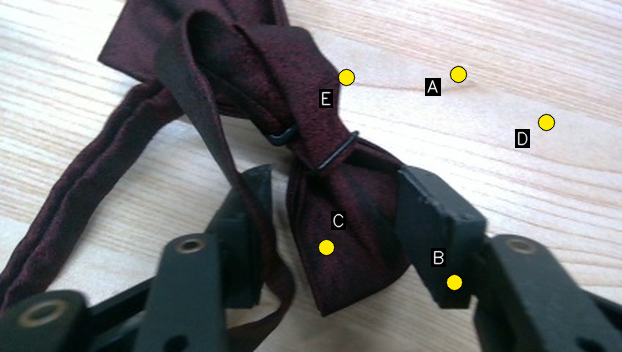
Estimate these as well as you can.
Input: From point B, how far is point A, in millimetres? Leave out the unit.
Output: 79
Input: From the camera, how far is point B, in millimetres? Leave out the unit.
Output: 71
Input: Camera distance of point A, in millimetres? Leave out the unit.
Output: 116
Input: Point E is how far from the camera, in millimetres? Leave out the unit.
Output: 114
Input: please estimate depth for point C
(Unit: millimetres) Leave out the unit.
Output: 91
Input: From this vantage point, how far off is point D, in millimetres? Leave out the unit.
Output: 116
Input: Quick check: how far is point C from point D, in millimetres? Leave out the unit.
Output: 95
